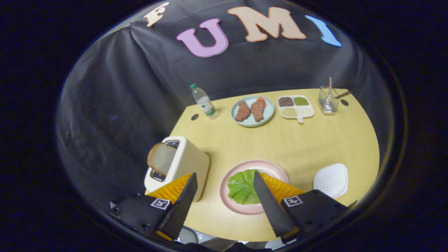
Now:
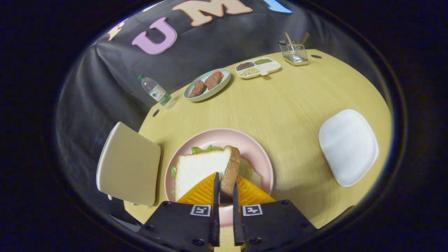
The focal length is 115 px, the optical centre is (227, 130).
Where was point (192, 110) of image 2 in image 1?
[237, 132]
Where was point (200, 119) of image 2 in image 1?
[246, 144]
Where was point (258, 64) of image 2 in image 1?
[297, 104]
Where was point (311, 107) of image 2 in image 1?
[319, 157]
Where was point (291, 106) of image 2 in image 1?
[308, 153]
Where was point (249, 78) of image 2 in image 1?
[287, 118]
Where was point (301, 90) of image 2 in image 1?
[319, 142]
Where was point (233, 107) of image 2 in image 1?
[272, 142]
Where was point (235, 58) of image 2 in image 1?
[275, 83]
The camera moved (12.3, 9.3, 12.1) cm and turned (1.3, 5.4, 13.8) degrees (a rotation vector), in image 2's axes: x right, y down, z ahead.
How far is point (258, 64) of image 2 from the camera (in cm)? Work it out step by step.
In image 1: (297, 104)
Lens distortion: too large to triangulate
Estimated depth: about 36.8 cm
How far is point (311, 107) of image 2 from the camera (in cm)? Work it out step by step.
In image 1: (319, 157)
Lens distortion: too large to triangulate
Estimated depth: about 19.1 cm
